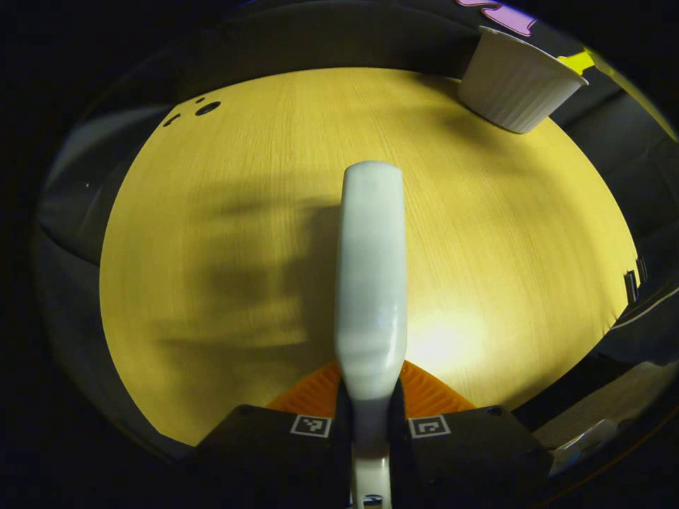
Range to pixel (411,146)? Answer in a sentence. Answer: Pixel (411,146) is at a depth of 23.8 cm.
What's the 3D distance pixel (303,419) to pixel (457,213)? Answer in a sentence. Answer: In the real scene, pixel (303,419) and pixel (457,213) are separated by 23.4 cm, point to point.
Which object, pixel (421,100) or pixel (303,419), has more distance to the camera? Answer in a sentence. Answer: Of pixel (421,100) and pixel (303,419), the camera is farther from pixel (421,100).
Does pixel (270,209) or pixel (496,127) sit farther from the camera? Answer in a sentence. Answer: Of pixel (270,209) and pixel (496,127), the more remote from the camera is pixel (496,127).
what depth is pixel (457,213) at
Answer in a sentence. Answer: From where the picture was taken, pixel (457,213) is about 20.8 cm away.
